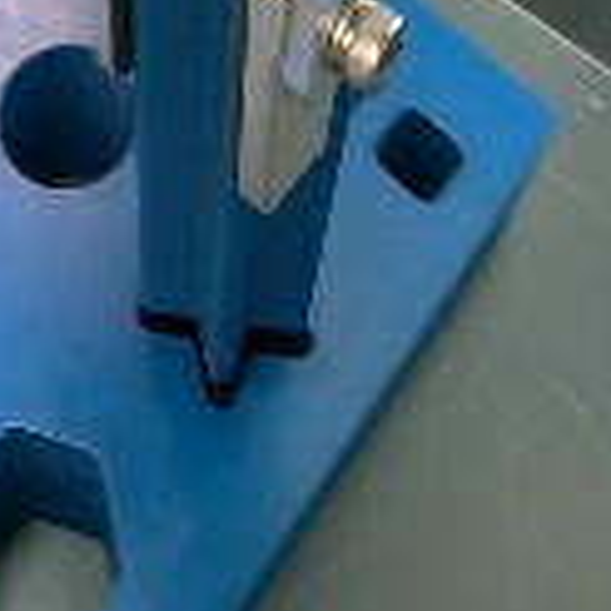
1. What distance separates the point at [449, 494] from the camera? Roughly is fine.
The point at [449, 494] lies at roughly 10 inches from the camera.
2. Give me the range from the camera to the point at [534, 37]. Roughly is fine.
In camera coordinates, the point at [534, 37] has a depth of 14 inches.
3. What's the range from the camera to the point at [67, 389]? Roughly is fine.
Looking through the camera, the point at [67, 389] is about 8 inches away.
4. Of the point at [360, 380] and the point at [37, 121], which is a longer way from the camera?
Seen from the camera, of the point at [360, 380] and the point at [37, 121] the further one is the point at [37, 121].
